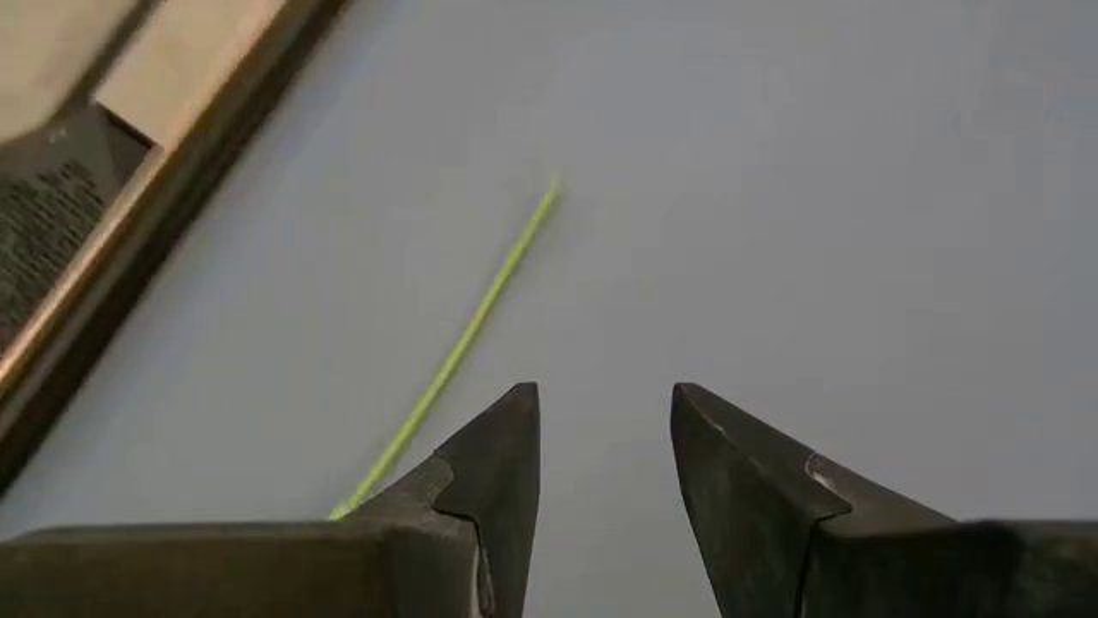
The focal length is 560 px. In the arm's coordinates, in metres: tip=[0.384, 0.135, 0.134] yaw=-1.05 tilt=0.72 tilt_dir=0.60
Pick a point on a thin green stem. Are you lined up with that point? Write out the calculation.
Thin green stem: pixel (465, 345)
Spot straight below the gripper: (605, 472)
Error right in the picture ≈ -0.060 m
Error up in the picture ≈ 0.055 m
Picture right, in the arm's axes = (cos(yaw), sin(yaw)) = (cos(-1.05), sin(-1.05)) = (0.498, -0.867)
Picture up, in the arm's axes = (-sin(yaw), cos(yaw)) = (0.867, 0.498)
Move = error right * picture right + error up * picture up = -0.060 * (0.498, -0.867) + 0.055 * (0.867, 0.498) = (0.018, 0.079) m
Goal = tip + move = (0.384, 0.135) + (0.018, 0.079) = (0.402, 0.214) m
Length of the move = sqrt(0.018^2 + 0.079^2) = 0.081 m
Lined up (within 0.02 m)? 0.081 >= 0.02, so no
